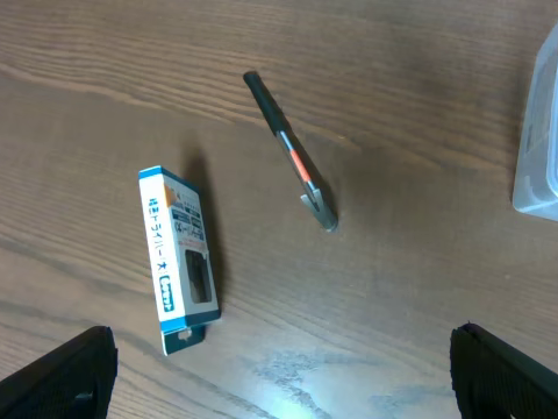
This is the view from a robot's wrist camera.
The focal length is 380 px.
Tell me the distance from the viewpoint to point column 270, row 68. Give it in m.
About 0.402 metres.
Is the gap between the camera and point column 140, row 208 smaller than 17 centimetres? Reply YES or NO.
NO.
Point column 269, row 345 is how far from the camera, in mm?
About 347 millimetres.
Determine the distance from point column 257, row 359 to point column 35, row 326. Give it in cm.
About 23.8 centimetres.
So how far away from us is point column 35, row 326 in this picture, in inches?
About 15.6 inches.
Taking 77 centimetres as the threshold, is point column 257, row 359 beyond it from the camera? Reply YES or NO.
NO.
